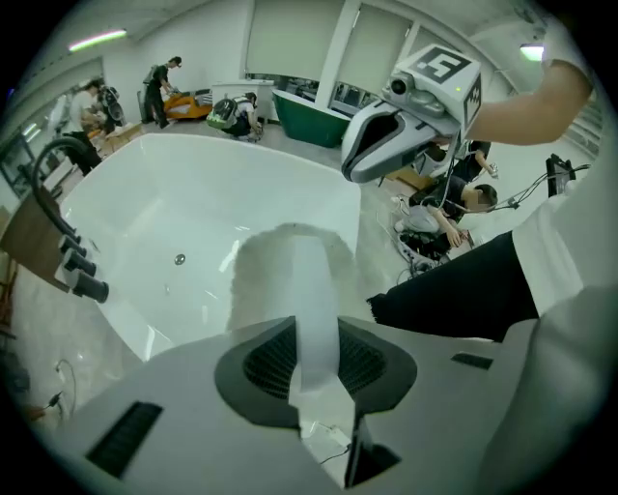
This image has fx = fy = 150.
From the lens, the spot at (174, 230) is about 27 inches away.
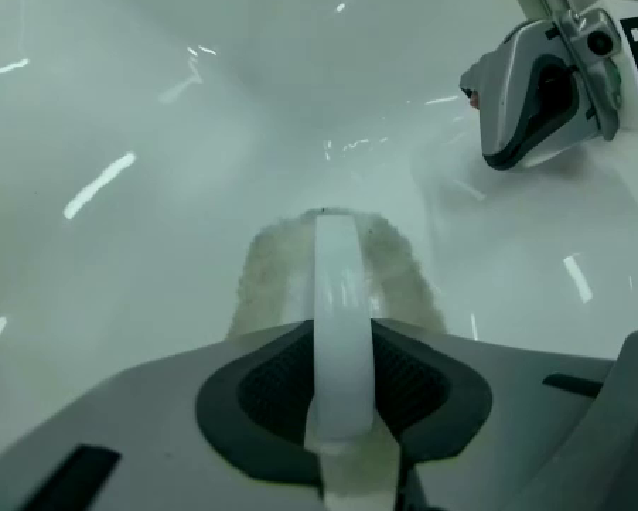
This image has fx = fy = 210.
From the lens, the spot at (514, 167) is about 4 inches away.
